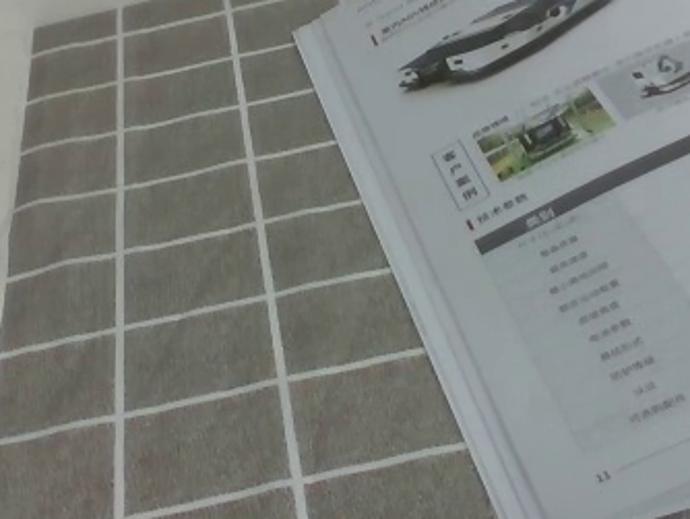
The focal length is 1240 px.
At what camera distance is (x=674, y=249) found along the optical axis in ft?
1.173

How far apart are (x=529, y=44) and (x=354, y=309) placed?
133 mm

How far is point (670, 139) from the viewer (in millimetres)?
391

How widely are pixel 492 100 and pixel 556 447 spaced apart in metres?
0.158

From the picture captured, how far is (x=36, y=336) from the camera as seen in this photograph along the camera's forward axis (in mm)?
410

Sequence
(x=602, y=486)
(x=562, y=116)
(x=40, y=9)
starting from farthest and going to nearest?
(x=40, y=9) > (x=562, y=116) > (x=602, y=486)

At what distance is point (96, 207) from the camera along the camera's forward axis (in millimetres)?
461

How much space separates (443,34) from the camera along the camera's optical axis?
0.492 metres

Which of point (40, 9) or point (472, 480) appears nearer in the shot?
point (472, 480)

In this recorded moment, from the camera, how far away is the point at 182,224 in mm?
443

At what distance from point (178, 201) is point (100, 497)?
0.455 ft

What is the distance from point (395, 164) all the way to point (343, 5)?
0.127 metres

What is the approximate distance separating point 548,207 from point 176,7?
0.824 feet

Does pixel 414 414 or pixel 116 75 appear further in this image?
pixel 116 75

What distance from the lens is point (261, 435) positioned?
1.165ft

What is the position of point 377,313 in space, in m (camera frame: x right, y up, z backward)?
(0.010, -0.017, -0.386)

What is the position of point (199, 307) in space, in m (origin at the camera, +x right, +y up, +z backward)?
(-0.048, -0.016, -0.405)

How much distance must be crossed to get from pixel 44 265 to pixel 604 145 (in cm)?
19.7

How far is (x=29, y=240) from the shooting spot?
45.3cm

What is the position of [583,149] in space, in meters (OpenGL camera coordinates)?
(0.076, 0.035, -0.403)

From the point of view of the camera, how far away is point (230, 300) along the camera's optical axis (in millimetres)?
405

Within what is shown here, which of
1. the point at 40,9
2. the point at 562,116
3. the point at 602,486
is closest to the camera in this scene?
the point at 602,486
